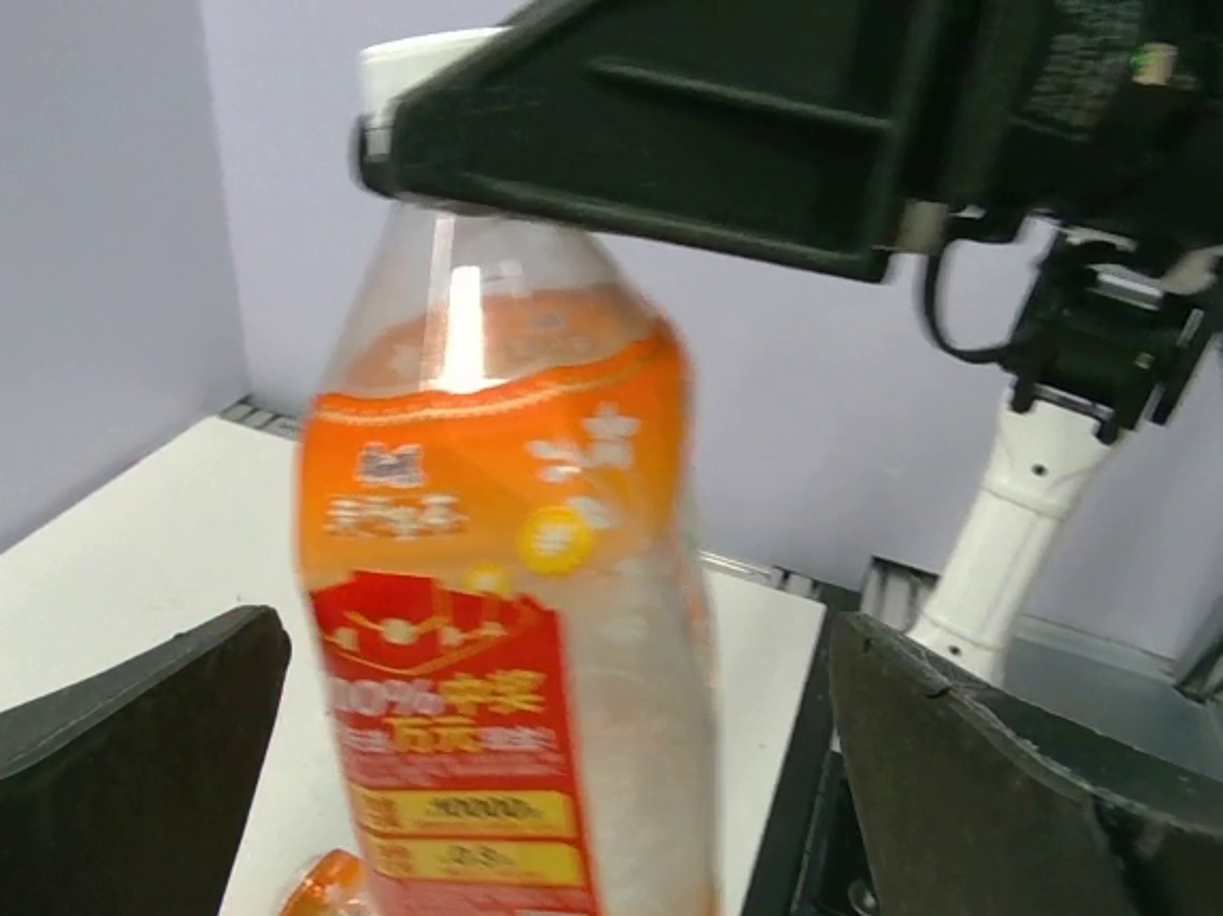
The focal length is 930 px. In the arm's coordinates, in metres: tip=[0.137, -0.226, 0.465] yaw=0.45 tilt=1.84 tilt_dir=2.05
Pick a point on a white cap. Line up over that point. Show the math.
White cap: pixel (405, 62)
Spot straight below the gripper: (553, 627)
Error right in the image ~ -0.032 m
Error up in the image ~ 0.047 m
Image right, in the arm's axes = (cos(yaw), sin(yaw)) = (cos(0.45), sin(0.45)) = (0.900, 0.435)
Image up, in the arm's axes = (-sin(yaw), cos(yaw)) = (-0.435, 0.900)
Move = error right * image right + error up * image up = -0.032 * (0.900, 0.435) + 0.047 * (-0.435, 0.900) = (-0.049, 0.028) m
New position = tip + move = (0.137, -0.226) + (-0.049, 0.028) = (0.088, -0.198) m
Distance to move = sqrt((-0.049)**2 + 0.028**2) = 0.056 m
Lined up already (within 0.02 m)? 0.056 >= 0.02, so no
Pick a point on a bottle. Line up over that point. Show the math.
Bottle: pixel (499, 565)
Spot straight below the gripper: (553, 627)
Error right in the image ~ -0.009 m
Error up in the image ~ -0.005 m (measured parallel to the ground, though from here the point appears above the landing spot)
Image right, in the arm's axes = (cos(yaw), sin(yaw)) = (cos(0.45), sin(0.45)) = (0.900, 0.435)
Image up, in the arm's axes = (-sin(yaw), cos(yaw)) = (-0.435, 0.900)
Move = error right * image right + error up * image up = -0.009 * (0.900, 0.435) + (-0.005) * (-0.435, 0.900) = (-0.006, -0.008) m
New position = tip + move = (0.137, -0.226) + (-0.006, -0.008) = (0.131, -0.234) m
Distance to move = sqrt((-0.006)**2 + (-0.008)**2) = 0.010 m
Lined up already (within 0.02 m)? 0.010 < 0.02, so yes
